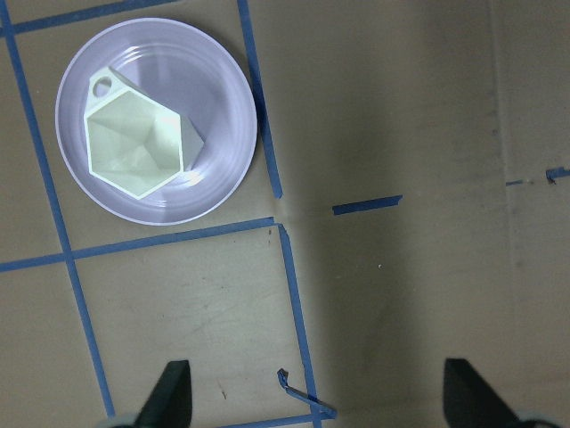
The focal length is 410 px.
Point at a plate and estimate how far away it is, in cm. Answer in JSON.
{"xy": [218, 164], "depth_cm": 42.9}
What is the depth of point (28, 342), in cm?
47.7
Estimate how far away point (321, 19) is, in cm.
40.7
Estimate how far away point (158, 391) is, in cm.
12.2
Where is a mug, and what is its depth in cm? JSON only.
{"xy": [134, 147], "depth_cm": 40.8}
